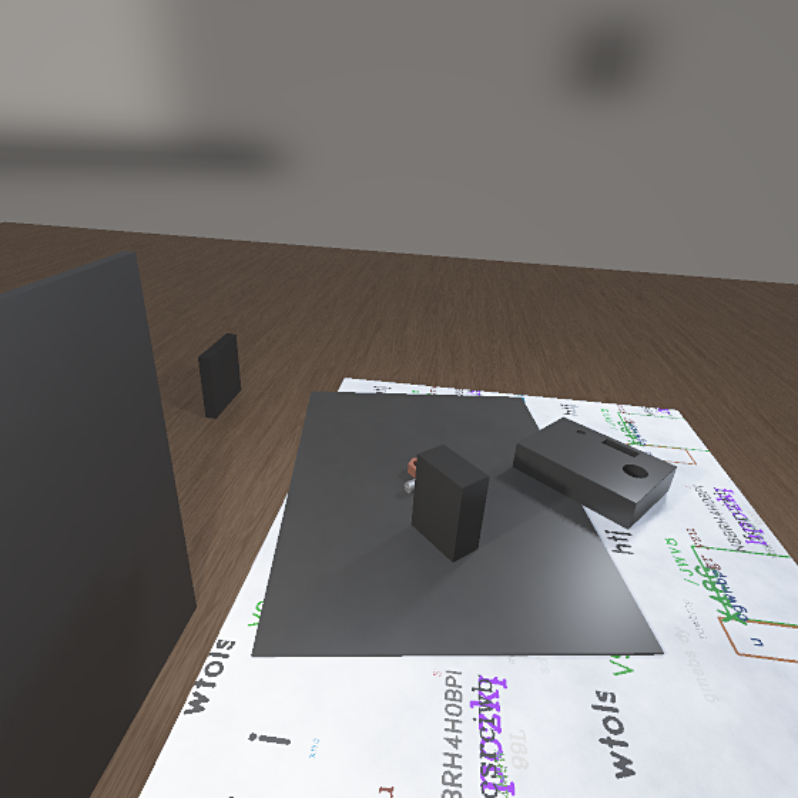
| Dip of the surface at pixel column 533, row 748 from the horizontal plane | 0 degrees |
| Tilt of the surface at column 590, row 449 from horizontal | 0 degrees |
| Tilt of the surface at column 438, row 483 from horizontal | 90 degrees |
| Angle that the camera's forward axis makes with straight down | 63 degrees |
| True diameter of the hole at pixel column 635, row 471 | 3.0 centimetres |
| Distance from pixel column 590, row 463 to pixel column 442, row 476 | 23.4 centimetres |
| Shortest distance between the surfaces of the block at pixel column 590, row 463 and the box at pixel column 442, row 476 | 15.0 centimetres |
